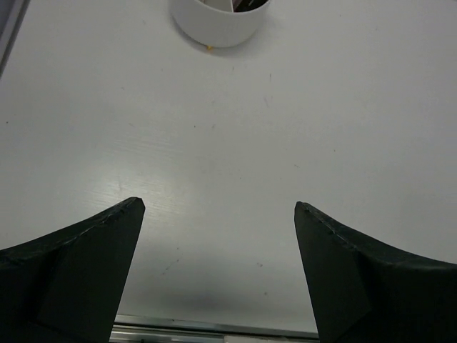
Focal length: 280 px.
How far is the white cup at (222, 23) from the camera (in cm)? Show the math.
True size ~ 12.4 cm
Edge pixels: (176, 23), (260, 23)
Size in pixels = 260 - 176 = 84 px
Distance from the camera = focal length * true size / size in pixels = 280 * 12.4 / 84 = 41.3 cm
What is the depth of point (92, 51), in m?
0.401
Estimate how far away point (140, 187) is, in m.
0.381
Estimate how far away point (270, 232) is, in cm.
41.2
